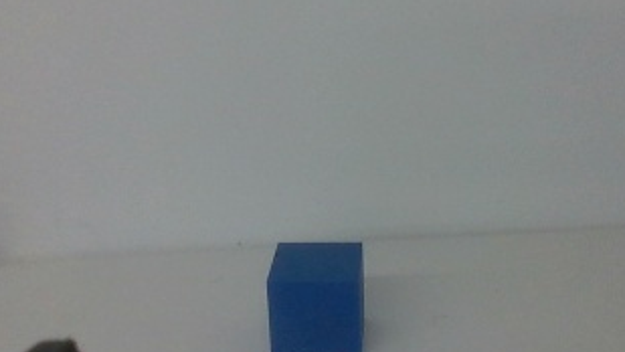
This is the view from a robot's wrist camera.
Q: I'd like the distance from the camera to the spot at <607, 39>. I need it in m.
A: roughly 0.621 metres
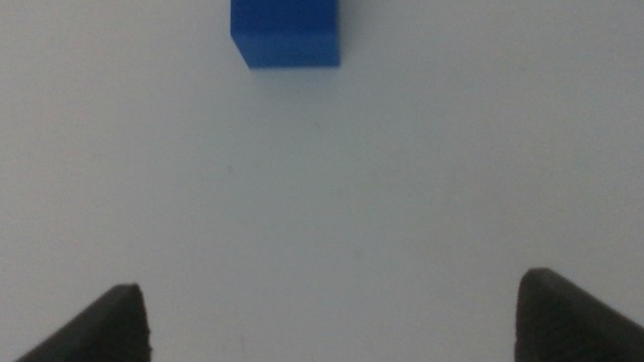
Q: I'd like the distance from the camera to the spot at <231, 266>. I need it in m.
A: roughly 0.320 metres
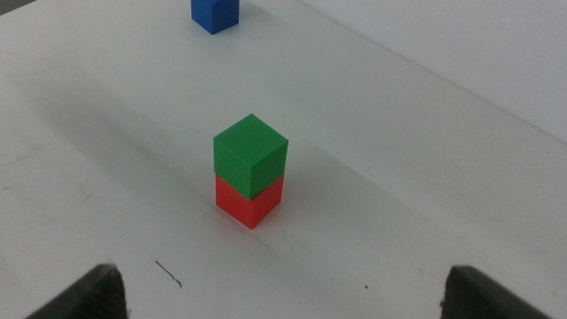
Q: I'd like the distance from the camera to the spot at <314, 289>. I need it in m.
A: roughly 0.508 metres
